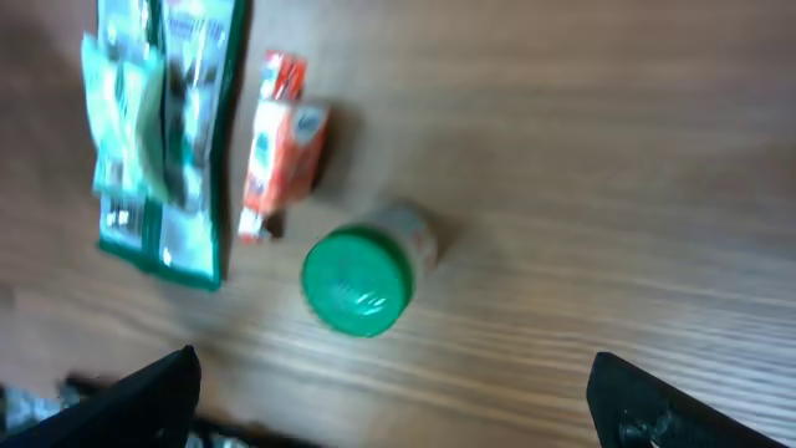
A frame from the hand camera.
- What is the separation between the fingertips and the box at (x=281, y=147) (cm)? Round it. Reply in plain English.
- Right now, the box at (x=281, y=147) is 19 cm from the gripper tips.
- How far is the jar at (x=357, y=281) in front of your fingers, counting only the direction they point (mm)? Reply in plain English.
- Along the gripper's pointing direction, the jar at (x=357, y=281) lies ahead of the fingertips by 123 mm.
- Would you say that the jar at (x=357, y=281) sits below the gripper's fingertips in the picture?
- No.
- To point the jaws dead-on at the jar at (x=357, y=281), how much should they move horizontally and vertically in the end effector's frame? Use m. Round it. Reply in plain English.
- In the gripper frame, pointing the fingers straight at the jar at (x=357, y=281) calls for a shift of 0.02 m left and 0.05 m down.
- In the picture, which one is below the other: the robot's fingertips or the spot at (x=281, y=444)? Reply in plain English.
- In the picture, the spot at (x=281, y=444) is below the robot's fingertips.
